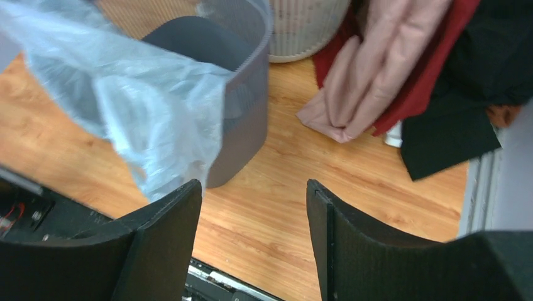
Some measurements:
with the trash bag at (150,93) as reference, is the bin at (222,37) up or down in the image up
State whether the pink garment at (374,63) lies to the right or left of the bin at (222,37) as seen in the image. right
Determine whether the trash bag at (150,93) must move left or right to become horizontally centred in the image. right
To reach the trash bag at (150,93), which is stationary, would the bin at (222,37) move closer to the camera or farther from the camera? closer
